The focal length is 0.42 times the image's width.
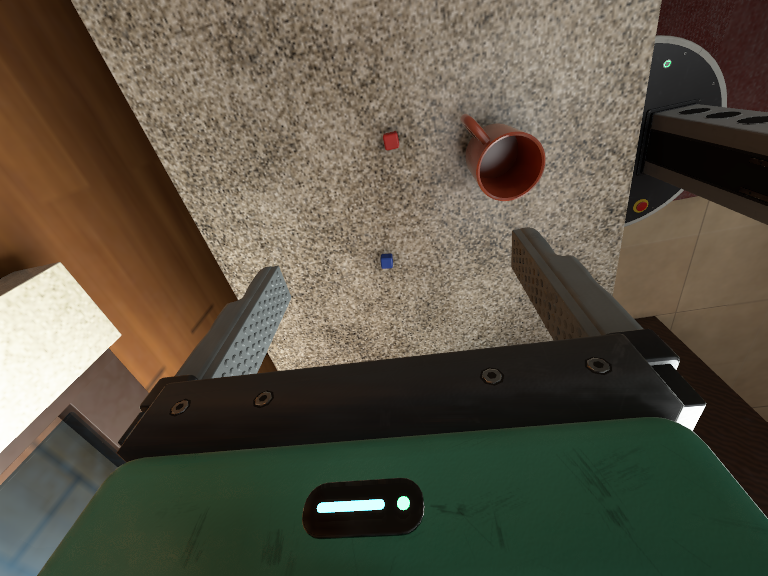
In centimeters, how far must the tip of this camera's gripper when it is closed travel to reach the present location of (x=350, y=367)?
9.1

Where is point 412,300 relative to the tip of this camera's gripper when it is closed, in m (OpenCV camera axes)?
(0.048, 0.034, 0.454)

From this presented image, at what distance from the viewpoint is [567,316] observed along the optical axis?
0.336 ft

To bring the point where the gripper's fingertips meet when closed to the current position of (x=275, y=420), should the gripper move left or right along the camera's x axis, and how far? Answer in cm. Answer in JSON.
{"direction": "left", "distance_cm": 2.7}

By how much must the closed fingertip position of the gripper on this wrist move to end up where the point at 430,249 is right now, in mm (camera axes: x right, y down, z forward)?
(73, -53, 397)

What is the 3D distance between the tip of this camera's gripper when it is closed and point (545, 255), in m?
0.067

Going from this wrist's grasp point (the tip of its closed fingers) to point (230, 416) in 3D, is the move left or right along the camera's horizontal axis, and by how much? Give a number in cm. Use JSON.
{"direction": "left", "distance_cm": 3.8}

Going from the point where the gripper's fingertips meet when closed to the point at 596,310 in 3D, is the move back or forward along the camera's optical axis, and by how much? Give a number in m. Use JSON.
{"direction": "back", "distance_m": 0.067}

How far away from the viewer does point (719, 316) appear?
1762 mm

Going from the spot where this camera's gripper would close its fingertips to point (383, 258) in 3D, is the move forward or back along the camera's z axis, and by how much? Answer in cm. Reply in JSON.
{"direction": "forward", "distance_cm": 38.8}

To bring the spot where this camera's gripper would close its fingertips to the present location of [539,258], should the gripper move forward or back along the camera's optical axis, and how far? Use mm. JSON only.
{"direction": "back", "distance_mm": 37}

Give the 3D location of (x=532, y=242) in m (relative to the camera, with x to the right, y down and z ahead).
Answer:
(0.061, -0.019, 0.138)

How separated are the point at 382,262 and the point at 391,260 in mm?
15

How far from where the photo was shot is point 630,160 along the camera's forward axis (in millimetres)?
477

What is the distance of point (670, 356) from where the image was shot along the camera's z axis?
7.9 cm

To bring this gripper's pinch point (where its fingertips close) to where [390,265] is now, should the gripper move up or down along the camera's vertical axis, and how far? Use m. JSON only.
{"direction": "up", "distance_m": 0.026}

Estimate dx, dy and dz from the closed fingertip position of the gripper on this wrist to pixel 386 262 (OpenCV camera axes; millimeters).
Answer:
(-1, -31, 390)

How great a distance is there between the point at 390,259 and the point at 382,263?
0.015 metres

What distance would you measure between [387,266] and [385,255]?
0.019 metres

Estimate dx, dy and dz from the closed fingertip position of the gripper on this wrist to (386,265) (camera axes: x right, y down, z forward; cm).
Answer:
(-0.1, -2.6, 39.3)
